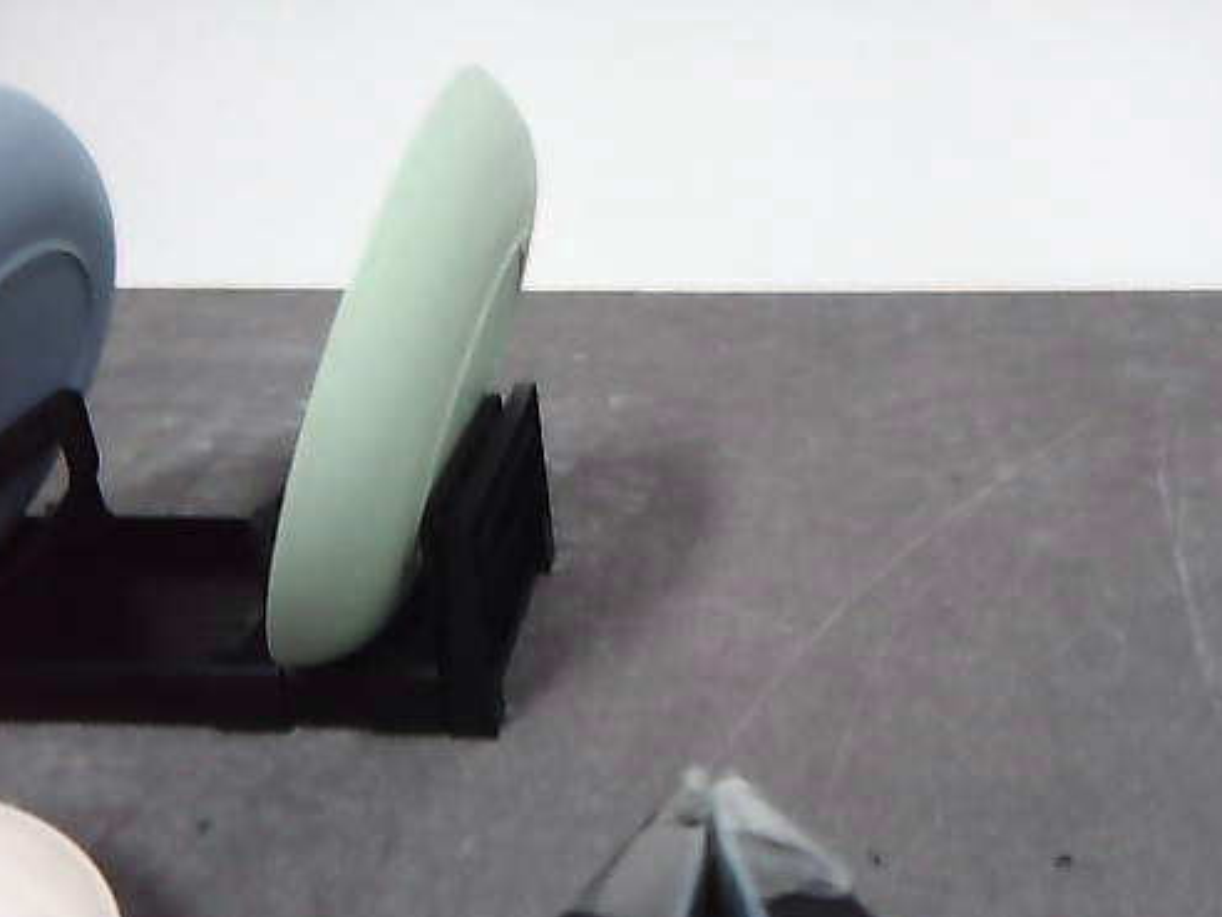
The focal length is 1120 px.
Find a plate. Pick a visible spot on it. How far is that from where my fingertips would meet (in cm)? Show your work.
Where the fingertips would meet: at (711, 809), depth ≈ 13.4 cm
Plate: at (420, 334), depth ≈ 28.7 cm
Ahead = object depth - fingertip depth = 28.7 - 13.4 = 15.3 cm
Right of the fingertips ≈ -7.5 cm
Down from the fingertips ≈ -9.2 cm
Distance = √(ahead² + right² + down²) = √(15.3² + (-7.5)² + (-9.2)²) = 19.4 cm
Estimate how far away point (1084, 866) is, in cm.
31.7
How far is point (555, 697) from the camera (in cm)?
38.6
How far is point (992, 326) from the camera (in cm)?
69.2
